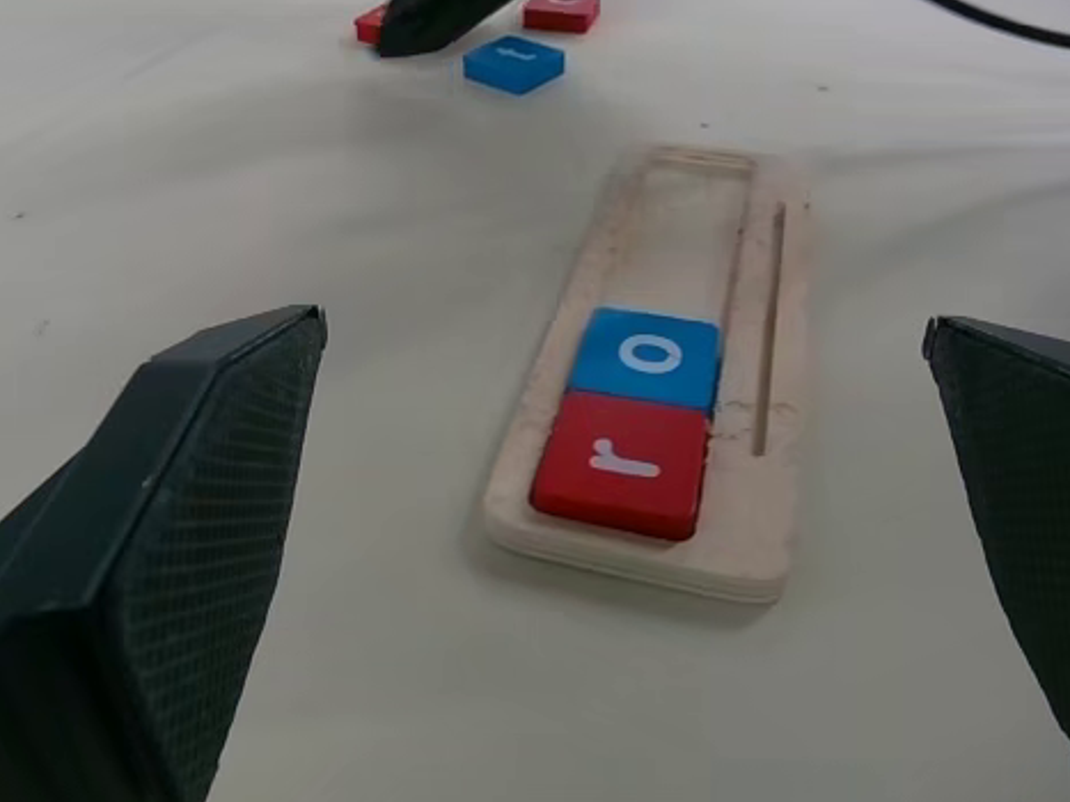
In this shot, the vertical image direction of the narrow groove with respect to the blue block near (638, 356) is up.
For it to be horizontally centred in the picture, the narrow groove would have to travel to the left.
